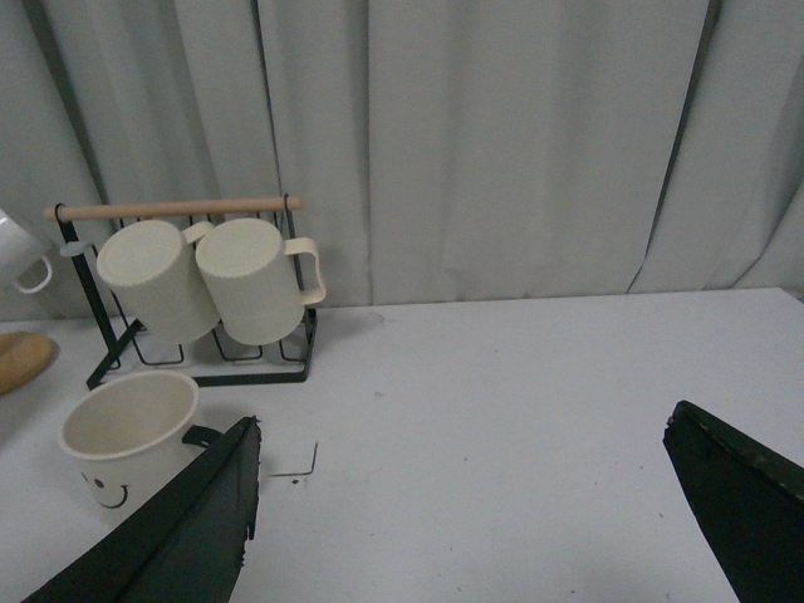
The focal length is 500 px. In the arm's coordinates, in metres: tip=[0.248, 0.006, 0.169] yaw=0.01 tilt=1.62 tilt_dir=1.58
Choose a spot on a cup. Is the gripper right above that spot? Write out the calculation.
Cup: pixel (127, 434)
Going straight down, the gripper lands: below the image
Error right in the image ≈ -0.234 m
Error up in the image ≈ 0.222 m
Image right, in the arm's axes = (cos(yaw), sin(yaw)) = (cos(0.01), sin(0.01)) = (1.000, 0.010)
Image up, in the arm's axes = (-sin(yaw), cos(yaw)) = (-0.010, 1.000)
Move = error right * image right + error up * image up = -0.234 * (1.000, 0.010) + 0.222 * (-0.010, 1.000) = (-0.236, 0.220) m
Goal = tip + move = (0.248, 0.006) + (-0.236, 0.220) = (0.012, 0.226) m
Length of the move = sqrt((-0.236)^2 + 0.220^2) = 0.323 m
Lined up (within 0.02 m)? 0.323 >= 0.02, so no
